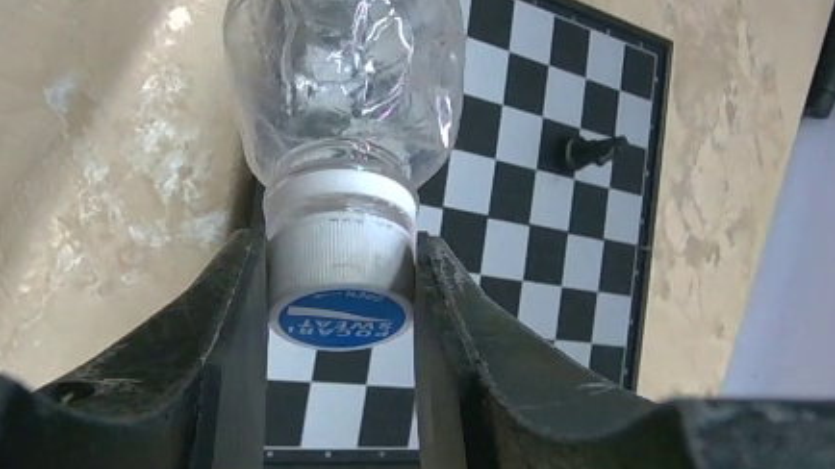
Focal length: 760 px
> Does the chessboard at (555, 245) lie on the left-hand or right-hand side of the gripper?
Right, no doubt.
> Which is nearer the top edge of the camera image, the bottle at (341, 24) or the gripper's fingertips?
The bottle at (341, 24) is nearer the top of the camera image than the gripper's fingertips.
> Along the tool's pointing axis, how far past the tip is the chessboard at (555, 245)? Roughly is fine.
20 centimetres.
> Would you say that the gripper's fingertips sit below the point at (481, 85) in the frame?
Yes.
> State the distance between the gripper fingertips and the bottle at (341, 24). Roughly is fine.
5 centimetres, roughly.
